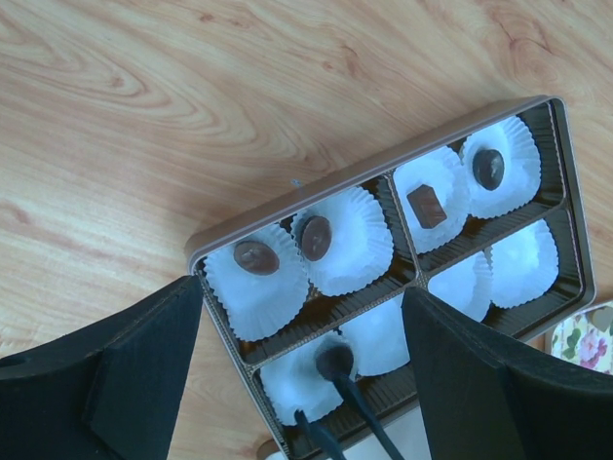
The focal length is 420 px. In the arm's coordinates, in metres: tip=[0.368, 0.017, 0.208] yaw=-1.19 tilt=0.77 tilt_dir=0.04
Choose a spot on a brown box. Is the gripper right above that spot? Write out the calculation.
Brown box: at (564, 185)
Spot straight below the gripper: (238, 232)
Gap right in the picture ≈ 0.282 m
Gap up in the picture ≈ 0.034 m
Picture right, in the arm's axes = (cos(yaw), sin(yaw)) = (cos(-1.19), sin(-1.19)) = (0.372, -0.928)
Picture up, in the arm's axes = (-sin(yaw), cos(yaw)) = (0.928, 0.372)
Move = gap right × picture right + gap up × picture up = 0.282 × (0.372, -0.928) + 0.034 × (0.928, 0.372) = (0.136, -0.249) m
New position = tip + move = (0.368, 0.017) + (0.136, -0.249) = (0.504, -0.232) m
Distance to move = √(0.136² + (-0.249)²) = 0.284 m
Lined up (within 0.02 m)? 0.284 ≥ 0.02, so no
